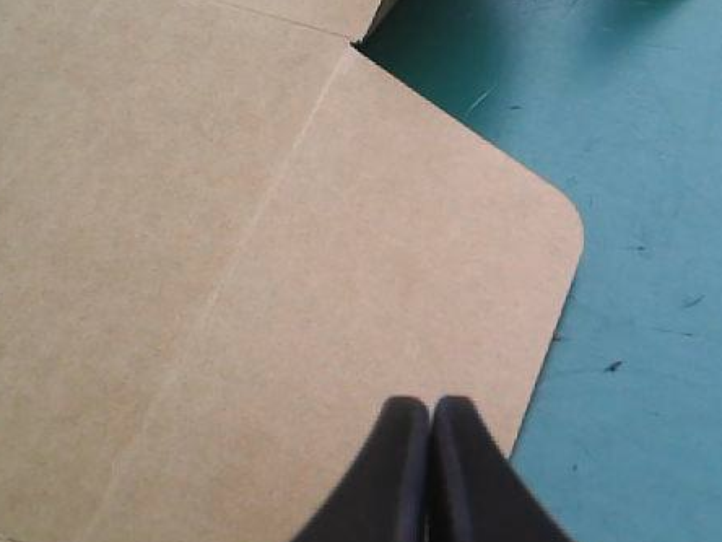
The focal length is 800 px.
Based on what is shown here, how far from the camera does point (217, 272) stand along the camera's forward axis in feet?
0.853

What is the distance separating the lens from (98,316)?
257 millimetres

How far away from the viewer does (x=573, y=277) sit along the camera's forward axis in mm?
247

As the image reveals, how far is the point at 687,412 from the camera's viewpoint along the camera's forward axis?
22.5 cm

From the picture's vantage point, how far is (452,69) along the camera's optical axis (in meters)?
0.290

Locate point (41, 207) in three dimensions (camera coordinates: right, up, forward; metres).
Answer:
(-0.106, 0.021, 0.278)

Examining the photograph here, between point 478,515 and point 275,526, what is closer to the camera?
point 478,515

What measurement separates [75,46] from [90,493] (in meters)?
0.169

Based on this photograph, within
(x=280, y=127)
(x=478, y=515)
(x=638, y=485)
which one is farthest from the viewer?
(x=280, y=127)

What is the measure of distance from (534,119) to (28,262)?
17.4 centimetres

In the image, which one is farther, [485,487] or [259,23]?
[259,23]

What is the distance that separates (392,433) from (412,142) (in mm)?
184

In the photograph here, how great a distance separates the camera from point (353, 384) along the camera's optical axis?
238mm

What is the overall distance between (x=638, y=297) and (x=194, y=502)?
14.2cm

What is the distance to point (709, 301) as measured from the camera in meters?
0.239

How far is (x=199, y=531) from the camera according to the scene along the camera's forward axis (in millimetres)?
224

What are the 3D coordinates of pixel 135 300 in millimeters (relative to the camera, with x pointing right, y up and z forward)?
(-70, -9, 258)

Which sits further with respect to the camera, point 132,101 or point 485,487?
point 132,101

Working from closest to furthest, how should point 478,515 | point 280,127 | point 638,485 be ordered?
point 478,515
point 638,485
point 280,127

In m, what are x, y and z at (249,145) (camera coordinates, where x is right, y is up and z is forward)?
(-0.039, 0.044, 0.282)

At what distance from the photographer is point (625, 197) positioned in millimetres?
259

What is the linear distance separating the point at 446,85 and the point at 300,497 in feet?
0.495

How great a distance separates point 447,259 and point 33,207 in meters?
0.140
